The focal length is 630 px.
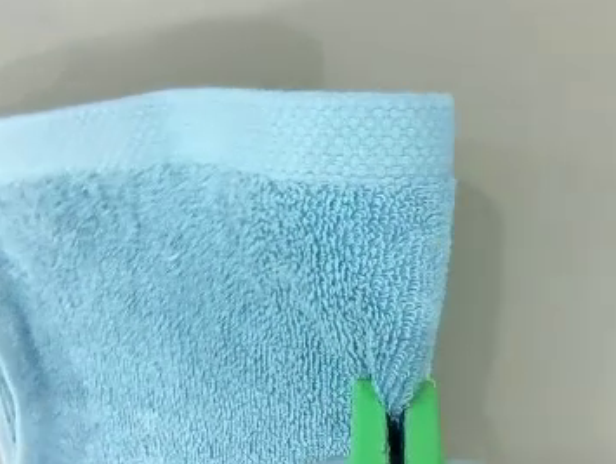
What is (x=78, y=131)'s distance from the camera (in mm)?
156

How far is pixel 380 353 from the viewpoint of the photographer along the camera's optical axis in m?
0.143

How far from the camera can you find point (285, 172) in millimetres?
143

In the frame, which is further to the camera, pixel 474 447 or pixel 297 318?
pixel 474 447

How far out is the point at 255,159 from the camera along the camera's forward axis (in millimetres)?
145

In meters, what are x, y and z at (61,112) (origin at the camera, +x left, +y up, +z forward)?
(0.065, 0.032, 0.156)

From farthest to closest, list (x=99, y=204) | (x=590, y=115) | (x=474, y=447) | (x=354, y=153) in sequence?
(x=474, y=447), (x=590, y=115), (x=99, y=204), (x=354, y=153)

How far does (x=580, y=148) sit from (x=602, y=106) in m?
0.016

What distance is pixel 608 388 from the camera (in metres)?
0.203

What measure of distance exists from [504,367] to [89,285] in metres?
0.136

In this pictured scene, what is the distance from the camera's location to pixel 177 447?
171 mm

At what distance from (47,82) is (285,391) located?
12.9 centimetres

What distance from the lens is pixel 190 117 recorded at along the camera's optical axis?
0.493 ft

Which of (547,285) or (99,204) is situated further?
(547,285)

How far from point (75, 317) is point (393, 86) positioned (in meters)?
0.117

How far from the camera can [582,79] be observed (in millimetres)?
185

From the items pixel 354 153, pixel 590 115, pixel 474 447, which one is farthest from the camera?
pixel 474 447

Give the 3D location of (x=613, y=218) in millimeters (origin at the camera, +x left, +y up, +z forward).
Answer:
(-101, 5, 192)

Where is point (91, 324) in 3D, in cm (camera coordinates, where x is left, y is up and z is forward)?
(6.2, -2.5, 17.0)

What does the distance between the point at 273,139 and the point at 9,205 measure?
0.083 meters

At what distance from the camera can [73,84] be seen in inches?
7.78

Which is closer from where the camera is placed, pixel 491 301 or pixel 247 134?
pixel 247 134

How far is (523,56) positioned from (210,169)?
104 millimetres
